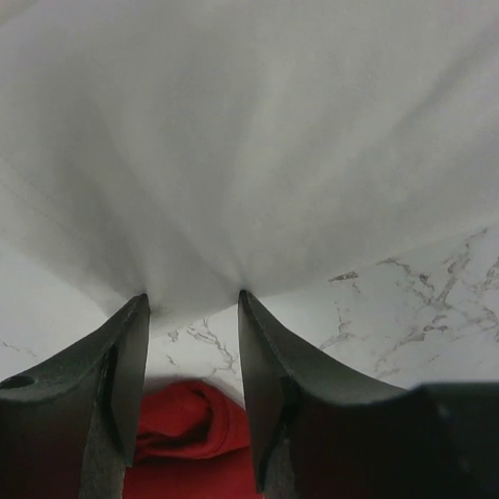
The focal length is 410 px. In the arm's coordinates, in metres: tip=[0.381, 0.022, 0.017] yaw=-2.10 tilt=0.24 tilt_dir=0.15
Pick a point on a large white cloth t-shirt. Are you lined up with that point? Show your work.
Large white cloth t-shirt: at (201, 136)
Where the gripper would land: (193, 292)
Error right in the picture ≈ 0.003 m
Error up in the picture ≈ 0.062 m
Picture right, in the arm's axes = (cos(yaw), sin(yaw)) = (cos(-2.10), sin(-2.10)) = (-0.505, -0.863)
Picture up, in the arm's axes = (-sin(yaw), cos(yaw)) = (0.863, -0.505)
Move = error right × picture right + error up × picture up = 0.003 × (-0.505, -0.863) + 0.062 × (0.863, -0.505) = (0.052, -0.034) m
Goal = tip + move = (0.381, 0.022) + (0.052, -0.034) = (0.433, -0.012) m
Length of the move = √(0.052² + (-0.034)²) = 0.062 m
Lined up (within 0.02 m)? 0.062 ≥ 0.02, so no
